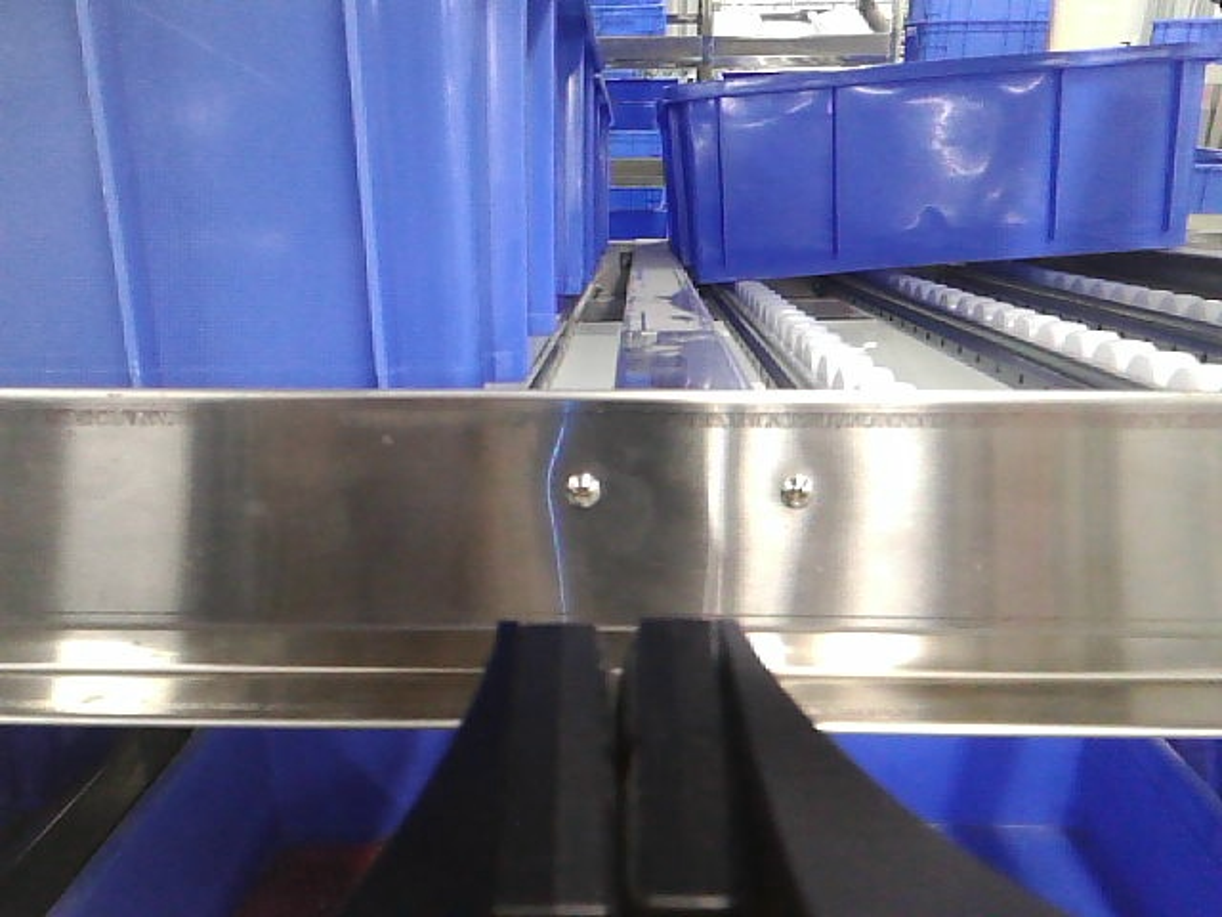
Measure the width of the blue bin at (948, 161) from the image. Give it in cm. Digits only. 16.8
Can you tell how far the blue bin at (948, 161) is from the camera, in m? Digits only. 0.816
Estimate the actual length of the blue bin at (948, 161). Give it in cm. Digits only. 44.5
